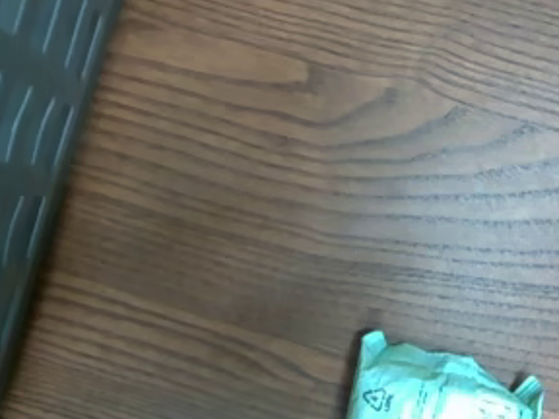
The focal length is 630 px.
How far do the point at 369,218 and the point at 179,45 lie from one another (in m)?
0.116

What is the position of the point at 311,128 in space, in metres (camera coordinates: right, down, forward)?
(0.014, -0.036, 0.283)

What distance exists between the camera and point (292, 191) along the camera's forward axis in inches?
11.15

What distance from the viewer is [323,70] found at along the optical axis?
0.283 m

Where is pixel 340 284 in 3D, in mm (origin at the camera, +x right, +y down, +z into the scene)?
(27, 33, 281)

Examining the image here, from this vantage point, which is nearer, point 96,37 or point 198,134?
point 96,37

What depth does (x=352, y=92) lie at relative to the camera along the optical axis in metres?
0.282

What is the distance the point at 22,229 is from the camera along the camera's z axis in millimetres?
251

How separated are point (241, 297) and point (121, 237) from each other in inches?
2.43

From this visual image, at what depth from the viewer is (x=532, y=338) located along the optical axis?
0.273m

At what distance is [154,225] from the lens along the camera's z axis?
0.288 m

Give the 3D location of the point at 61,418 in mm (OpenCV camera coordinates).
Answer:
(-102, 97, 291)

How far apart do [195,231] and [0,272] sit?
8.3 cm

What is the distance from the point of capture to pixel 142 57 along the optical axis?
290 millimetres

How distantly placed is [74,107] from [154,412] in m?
0.140

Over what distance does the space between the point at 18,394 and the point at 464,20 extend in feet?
0.870

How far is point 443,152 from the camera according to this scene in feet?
0.912

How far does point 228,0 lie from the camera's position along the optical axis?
28.7 centimetres

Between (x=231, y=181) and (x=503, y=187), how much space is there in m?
0.120
